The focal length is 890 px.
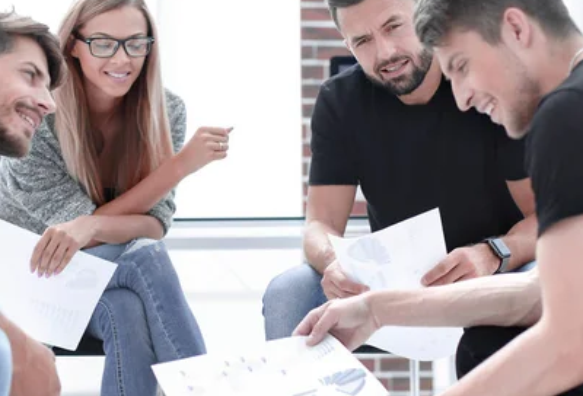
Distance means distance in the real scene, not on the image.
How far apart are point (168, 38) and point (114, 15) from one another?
169 centimetres

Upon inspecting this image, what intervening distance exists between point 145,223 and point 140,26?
1.55 ft

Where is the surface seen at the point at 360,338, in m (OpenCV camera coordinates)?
(0.11, 0.22, 1.37)

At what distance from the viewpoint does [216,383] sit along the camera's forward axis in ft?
4.00

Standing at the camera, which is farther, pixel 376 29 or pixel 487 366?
pixel 376 29

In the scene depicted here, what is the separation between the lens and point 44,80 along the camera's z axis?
1.66m

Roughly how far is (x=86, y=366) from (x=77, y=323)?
185 centimetres

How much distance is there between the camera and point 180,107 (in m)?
2.20

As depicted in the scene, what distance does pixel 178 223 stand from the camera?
2617 mm

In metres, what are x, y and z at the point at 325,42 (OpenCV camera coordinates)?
(0.12, -0.54, 3.12)

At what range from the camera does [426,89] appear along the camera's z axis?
2.09 m

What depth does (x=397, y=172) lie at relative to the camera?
2.06 meters

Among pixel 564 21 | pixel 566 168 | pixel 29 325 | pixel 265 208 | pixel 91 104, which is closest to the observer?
pixel 566 168

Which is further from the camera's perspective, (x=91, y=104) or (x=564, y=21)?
(x=91, y=104)

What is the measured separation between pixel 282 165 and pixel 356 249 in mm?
2127

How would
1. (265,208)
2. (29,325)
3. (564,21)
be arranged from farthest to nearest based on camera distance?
(265,208), (29,325), (564,21)

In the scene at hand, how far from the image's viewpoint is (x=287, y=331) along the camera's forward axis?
1.84 metres

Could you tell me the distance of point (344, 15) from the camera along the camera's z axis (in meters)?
2.07

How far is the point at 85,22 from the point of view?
2063mm

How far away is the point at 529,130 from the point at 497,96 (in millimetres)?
124

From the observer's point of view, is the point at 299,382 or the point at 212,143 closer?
the point at 299,382

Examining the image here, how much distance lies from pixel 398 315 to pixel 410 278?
35 cm

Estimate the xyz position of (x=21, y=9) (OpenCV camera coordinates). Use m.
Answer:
(-1.12, -0.78, 3.67)
